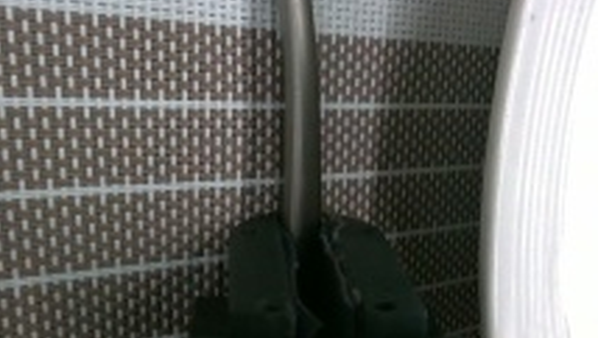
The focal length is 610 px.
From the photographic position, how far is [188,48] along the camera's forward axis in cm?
9.1

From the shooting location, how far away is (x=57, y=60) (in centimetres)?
8.1

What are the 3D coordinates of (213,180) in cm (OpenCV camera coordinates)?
(-1.4, 0.2, 9.6)

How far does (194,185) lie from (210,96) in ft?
0.046

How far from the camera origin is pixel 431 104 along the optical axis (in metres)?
0.122

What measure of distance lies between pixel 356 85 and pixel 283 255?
0.041 m

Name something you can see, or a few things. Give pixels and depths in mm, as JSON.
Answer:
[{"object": "fork", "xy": [300, 74], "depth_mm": 96}]

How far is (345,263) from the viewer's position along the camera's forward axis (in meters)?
0.081

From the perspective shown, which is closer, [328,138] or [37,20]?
[37,20]

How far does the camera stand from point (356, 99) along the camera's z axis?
0.364 feet

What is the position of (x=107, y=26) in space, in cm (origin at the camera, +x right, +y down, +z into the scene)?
(-2.6, -1.9, 8.4)

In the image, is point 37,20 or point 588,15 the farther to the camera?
point 588,15

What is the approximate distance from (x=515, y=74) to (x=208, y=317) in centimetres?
5.4

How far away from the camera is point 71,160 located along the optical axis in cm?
8.3

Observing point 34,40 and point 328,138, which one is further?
point 328,138

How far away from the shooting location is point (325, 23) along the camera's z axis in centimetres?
10.5

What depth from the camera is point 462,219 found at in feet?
0.435

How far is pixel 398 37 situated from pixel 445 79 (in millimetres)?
15
